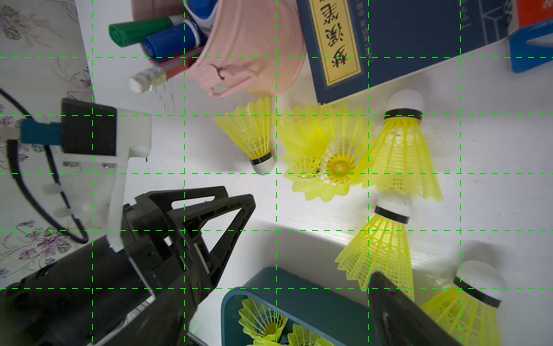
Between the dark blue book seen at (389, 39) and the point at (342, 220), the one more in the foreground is the dark blue book seen at (389, 39).
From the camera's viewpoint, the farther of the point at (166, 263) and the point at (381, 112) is the point at (381, 112).
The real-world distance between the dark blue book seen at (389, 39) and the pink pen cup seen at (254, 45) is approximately 11 centimeters.
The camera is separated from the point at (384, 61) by 16 centimeters.
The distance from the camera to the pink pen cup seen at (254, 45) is 14 centimeters.
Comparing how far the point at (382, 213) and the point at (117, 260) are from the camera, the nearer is the point at (117, 260).
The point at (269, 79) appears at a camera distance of 18 centimeters.
